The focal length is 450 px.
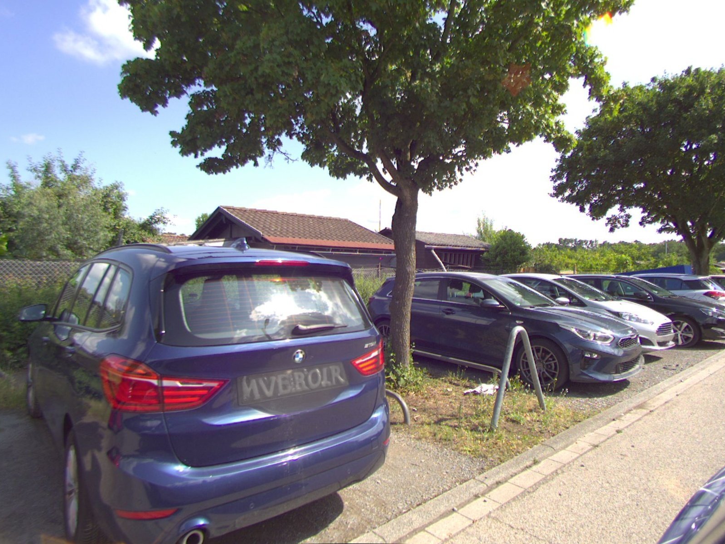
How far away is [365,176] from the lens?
18.4 feet

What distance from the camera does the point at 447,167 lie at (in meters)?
5.27

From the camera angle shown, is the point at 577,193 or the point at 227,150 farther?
the point at 577,193

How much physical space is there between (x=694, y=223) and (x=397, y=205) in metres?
14.1

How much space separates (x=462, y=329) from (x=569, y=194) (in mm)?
14279

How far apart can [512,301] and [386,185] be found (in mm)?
2394

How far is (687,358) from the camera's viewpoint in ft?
26.1

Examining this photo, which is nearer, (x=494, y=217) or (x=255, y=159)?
(x=255, y=159)

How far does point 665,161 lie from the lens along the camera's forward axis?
44.9 ft

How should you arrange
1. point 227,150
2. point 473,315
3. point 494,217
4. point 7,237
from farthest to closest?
point 494,217, point 7,237, point 473,315, point 227,150

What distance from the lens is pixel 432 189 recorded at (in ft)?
19.2

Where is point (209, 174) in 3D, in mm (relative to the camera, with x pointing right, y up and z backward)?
(-1867, 1145, -5444)

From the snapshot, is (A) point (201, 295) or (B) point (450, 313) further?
(B) point (450, 313)

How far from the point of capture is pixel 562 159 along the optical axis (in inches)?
695

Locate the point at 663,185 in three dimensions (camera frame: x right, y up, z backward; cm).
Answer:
(990, 273, -1496)

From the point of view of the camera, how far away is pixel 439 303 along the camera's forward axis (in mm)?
6931

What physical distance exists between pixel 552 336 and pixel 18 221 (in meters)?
13.0

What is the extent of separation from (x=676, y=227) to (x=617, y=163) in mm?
4763

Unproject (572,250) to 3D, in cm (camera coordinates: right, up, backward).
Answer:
(1605, 159, -3471)

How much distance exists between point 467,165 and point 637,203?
15.4 meters

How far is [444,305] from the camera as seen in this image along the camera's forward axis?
6.88 metres

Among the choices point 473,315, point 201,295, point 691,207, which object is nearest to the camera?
point 201,295

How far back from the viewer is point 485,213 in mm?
52635
